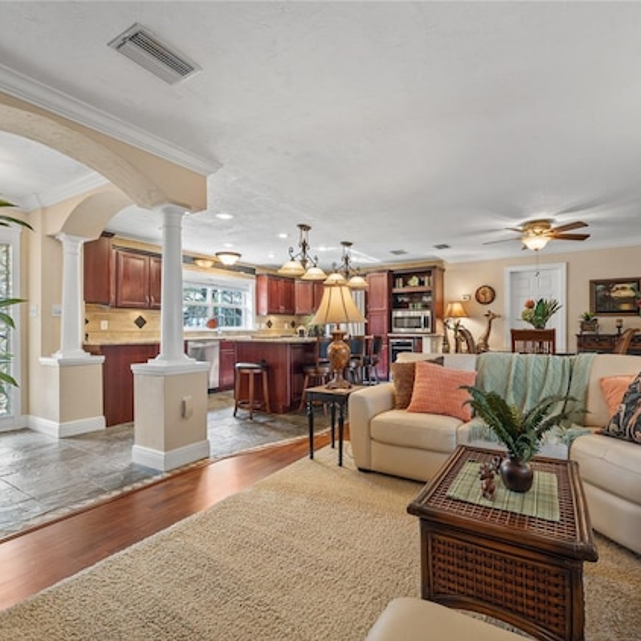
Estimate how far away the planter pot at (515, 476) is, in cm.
144.8
